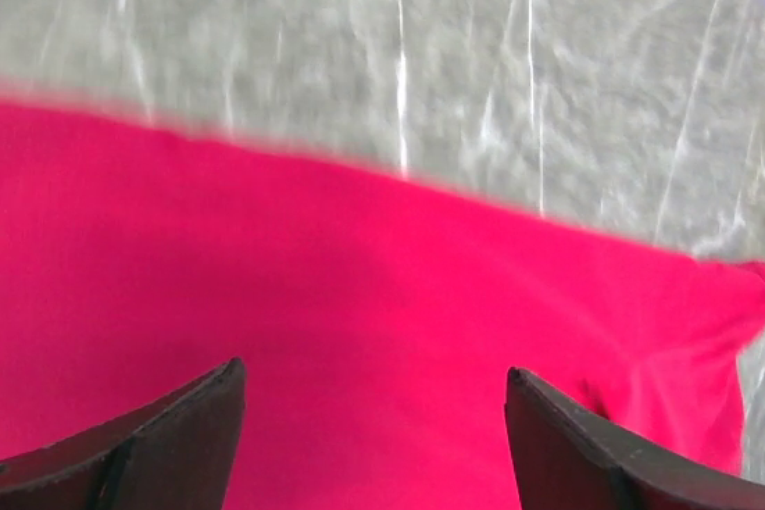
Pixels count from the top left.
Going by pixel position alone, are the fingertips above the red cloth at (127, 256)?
No.

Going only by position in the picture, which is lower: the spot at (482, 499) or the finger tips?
In the picture, the spot at (482, 499) appears lower than the finger tips.

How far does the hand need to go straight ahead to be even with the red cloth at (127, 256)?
About 2.7 inches along the axis.

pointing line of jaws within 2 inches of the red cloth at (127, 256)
No.

